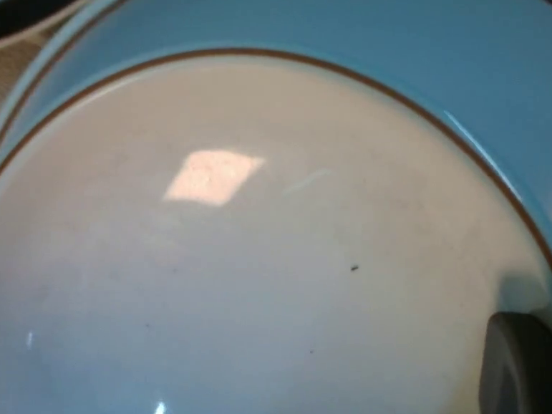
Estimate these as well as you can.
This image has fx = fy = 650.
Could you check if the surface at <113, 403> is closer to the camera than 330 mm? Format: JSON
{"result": true}

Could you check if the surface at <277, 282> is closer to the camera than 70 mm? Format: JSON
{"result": false}

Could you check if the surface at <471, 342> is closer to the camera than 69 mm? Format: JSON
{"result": false}

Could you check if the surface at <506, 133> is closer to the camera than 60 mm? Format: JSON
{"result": false}

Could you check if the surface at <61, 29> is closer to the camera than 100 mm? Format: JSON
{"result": false}

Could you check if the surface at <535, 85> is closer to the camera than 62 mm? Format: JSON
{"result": false}

